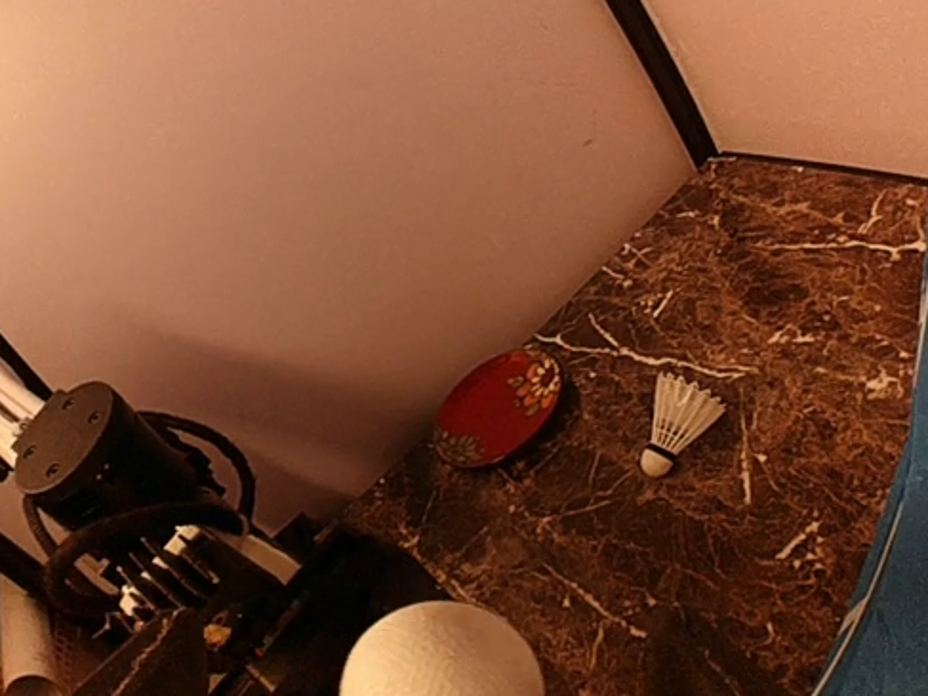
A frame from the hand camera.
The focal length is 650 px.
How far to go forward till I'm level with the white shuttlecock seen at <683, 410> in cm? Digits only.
34.5
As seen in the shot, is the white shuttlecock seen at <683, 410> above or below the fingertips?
above
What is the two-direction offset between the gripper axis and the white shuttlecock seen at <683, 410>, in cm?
right by 20.4, down by 19.0
